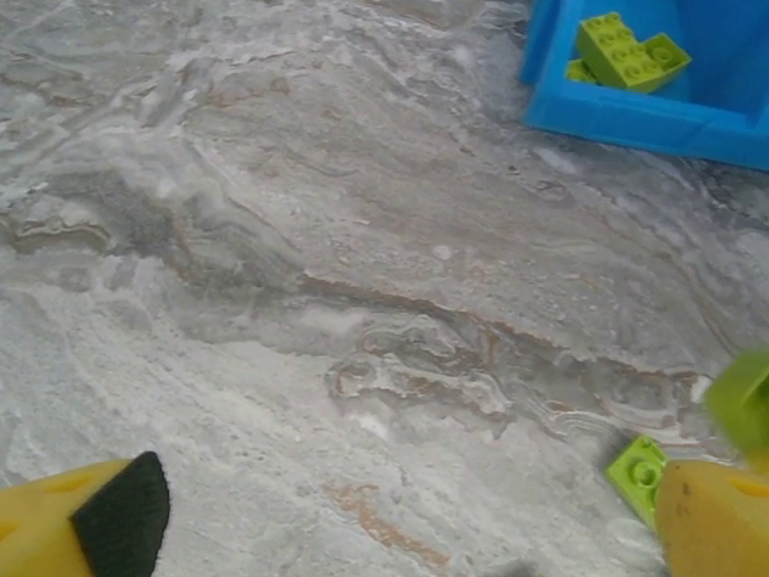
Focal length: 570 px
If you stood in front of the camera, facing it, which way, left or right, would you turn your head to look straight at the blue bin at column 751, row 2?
Left.

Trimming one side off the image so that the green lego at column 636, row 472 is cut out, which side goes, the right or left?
Right.

